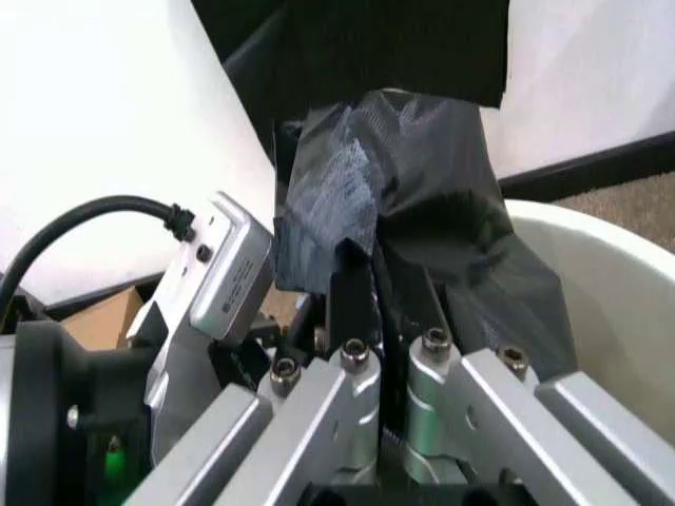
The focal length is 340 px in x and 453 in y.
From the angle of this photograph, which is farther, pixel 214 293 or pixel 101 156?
pixel 101 156

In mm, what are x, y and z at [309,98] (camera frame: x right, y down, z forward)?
(-29, -140, 409)

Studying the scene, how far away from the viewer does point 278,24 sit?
35.1 cm

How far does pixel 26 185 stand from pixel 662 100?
3.141ft

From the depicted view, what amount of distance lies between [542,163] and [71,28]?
648mm

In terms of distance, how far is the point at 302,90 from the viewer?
39.9 centimetres

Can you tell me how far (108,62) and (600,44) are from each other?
60.5cm

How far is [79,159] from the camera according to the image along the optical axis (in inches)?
21.32

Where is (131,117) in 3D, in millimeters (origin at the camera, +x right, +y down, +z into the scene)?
(-291, -148, 488)

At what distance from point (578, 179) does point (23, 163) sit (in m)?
0.875

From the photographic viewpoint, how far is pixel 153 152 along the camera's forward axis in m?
0.523

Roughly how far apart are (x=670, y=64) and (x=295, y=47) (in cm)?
44.1

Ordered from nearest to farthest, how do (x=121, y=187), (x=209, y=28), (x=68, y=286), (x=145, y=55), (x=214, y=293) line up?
1. (x=214, y=293)
2. (x=209, y=28)
3. (x=145, y=55)
4. (x=121, y=187)
5. (x=68, y=286)

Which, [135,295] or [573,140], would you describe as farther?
[135,295]

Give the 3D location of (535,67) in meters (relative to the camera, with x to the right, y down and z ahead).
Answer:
(0.246, -0.171, 0.413)

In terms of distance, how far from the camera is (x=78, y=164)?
1.797 ft

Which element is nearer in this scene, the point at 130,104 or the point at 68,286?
the point at 130,104

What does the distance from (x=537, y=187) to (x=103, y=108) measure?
2.118 ft

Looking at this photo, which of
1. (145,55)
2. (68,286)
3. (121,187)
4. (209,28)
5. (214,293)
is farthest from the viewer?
(68,286)

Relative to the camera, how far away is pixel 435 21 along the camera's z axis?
13.20 inches

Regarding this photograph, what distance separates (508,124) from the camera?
1.514 feet

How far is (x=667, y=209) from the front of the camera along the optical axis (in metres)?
0.470

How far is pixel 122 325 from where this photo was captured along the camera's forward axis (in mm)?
602
